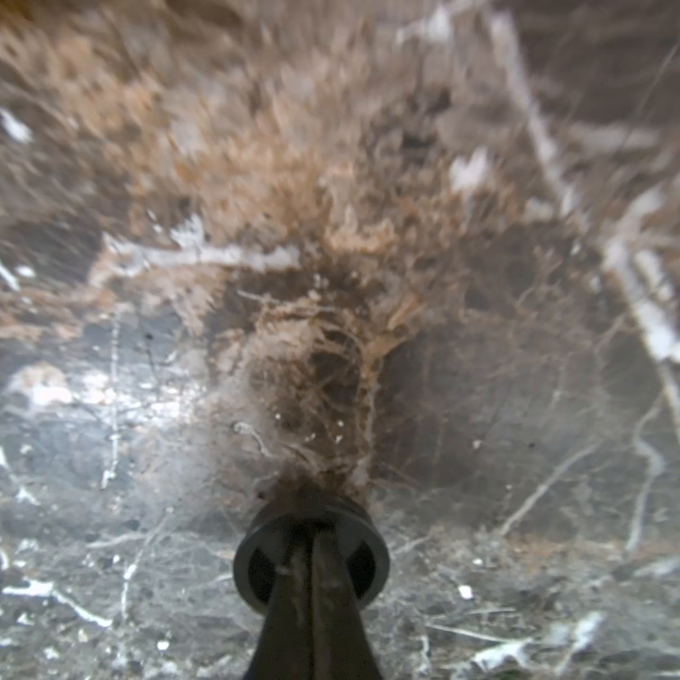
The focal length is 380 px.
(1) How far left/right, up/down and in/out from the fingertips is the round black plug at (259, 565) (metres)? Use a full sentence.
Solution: Your fingertips get to the round black plug at (259, 565) if you move the hand 0.014 metres left, 0.001 metres down and 0.002 metres back.
